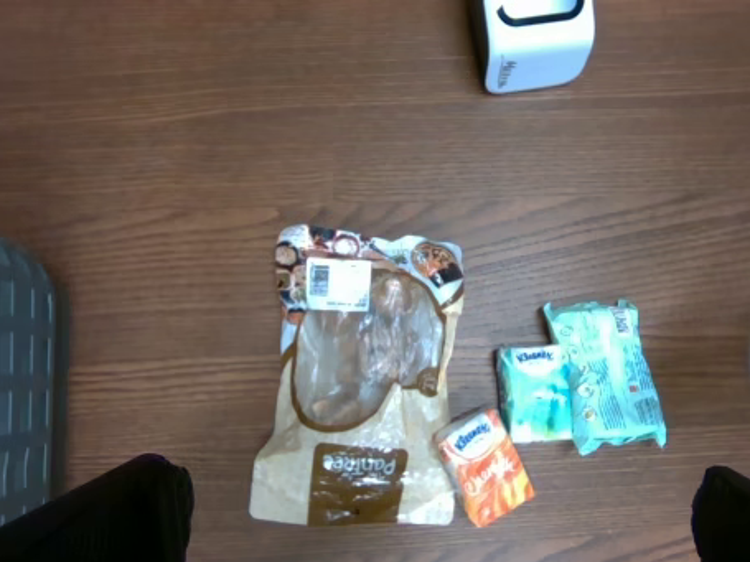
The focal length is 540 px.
How big is the brown snack bag at column 348, row 463 along its longest side? Give it in cm.

21.9 centimetres

The barcode label at column 337, row 277: how wide? Give it in cm.

4.7 centimetres

Planning a pinch grasp: is the brown snack bag at column 348, row 463 narrower than the 9 centimetres finger gap? Reply YES or NO.

NO

how far is the brown snack bag at column 348, row 463 from the barcode label at column 337, row 277 in real life
Give it in cm.

13.9 centimetres

Tell me the distance between the camera and the brown snack bag at column 348, row 463. Give it in cm.

39.6 centimetres

Depth of the white barcode scanner at column 534, row 33 from the viewer? Give it in cm.

42.0 centimetres

